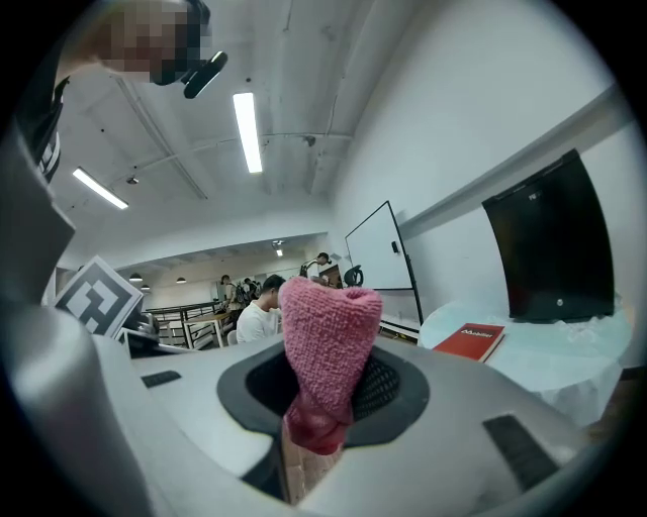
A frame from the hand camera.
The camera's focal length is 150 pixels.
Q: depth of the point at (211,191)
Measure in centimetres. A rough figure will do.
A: 270 centimetres.
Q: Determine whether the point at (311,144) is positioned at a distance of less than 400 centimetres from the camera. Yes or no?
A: Yes.
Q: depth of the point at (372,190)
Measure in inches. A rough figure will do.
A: 73 inches.
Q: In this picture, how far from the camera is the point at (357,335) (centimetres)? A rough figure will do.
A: 6 centimetres.
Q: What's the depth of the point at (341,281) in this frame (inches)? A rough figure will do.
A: 144 inches.
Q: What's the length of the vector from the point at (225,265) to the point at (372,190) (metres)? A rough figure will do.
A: 4.68 metres.
